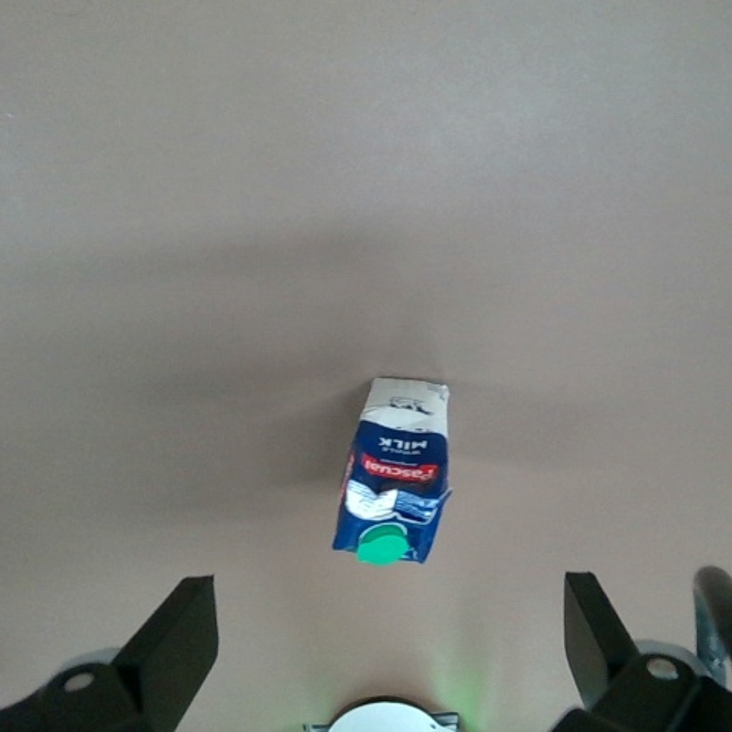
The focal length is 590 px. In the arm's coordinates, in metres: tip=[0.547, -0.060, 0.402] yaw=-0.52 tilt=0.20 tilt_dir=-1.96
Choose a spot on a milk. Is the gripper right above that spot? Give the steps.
Milk: at (392, 490)
Where the gripper would land: (400, 300)
Error right in the picture ~ -0.007 m
Error up in the picture ~ -0.088 m
Picture right, in the arm's axes = (cos(yaw), sin(yaw)) = (cos(-0.52), sin(-0.52)) = (0.868, -0.497)
Picture up, in the arm's axes = (-sin(yaw), cos(yaw)) = (0.497, 0.868)
Move = error right * picture right + error up * picture up = -0.007 * (0.868, -0.497) + (-0.088) * (0.497, 0.868) = (-0.050, -0.073) m
New position = tip + move = (0.547, -0.060) + (-0.050, -0.073) = (0.497, -0.133) m
Length of the move = sqrt((-0.050)**2 + (-0.073)**2) = 0.088 m
Lined up (within 0.02 m)? 0.088 >= 0.02, so no
